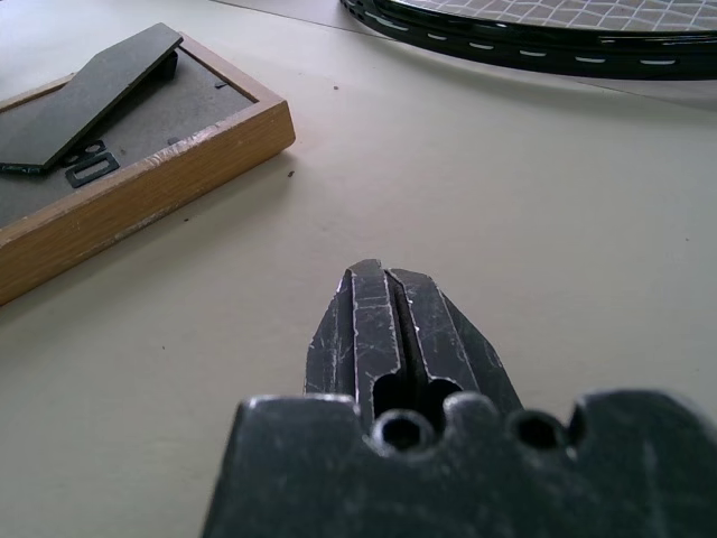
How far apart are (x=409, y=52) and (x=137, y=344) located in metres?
0.212

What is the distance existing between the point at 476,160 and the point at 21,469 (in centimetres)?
17.8

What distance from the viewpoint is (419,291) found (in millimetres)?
82

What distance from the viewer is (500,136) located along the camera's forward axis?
0.188 metres

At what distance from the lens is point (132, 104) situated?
20.6 cm

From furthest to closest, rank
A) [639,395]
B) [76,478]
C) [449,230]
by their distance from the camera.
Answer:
1. [449,230]
2. [76,478]
3. [639,395]

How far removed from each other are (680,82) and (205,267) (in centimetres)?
22.2

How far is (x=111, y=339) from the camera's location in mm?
137

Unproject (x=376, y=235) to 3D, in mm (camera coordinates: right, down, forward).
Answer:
(8, -11, 154)

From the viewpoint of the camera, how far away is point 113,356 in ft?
0.436

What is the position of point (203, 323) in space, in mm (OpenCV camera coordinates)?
(-47, 17, 138)

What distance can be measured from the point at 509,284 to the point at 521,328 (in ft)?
0.055

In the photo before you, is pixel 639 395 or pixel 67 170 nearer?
pixel 639 395

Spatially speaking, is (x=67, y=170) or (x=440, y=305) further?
(x=67, y=170)

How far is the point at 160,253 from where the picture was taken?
161 mm

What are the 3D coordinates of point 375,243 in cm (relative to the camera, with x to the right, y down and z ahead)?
(0.8, -0.8, 15.2)

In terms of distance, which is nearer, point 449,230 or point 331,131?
point 449,230

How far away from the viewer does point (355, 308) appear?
76mm

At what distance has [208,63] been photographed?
22.0cm

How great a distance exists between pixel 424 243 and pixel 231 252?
0.223ft

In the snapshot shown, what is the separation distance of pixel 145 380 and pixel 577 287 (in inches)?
5.06

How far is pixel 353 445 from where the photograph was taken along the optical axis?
0.052m

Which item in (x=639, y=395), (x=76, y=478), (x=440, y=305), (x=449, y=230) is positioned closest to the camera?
(x=639, y=395)
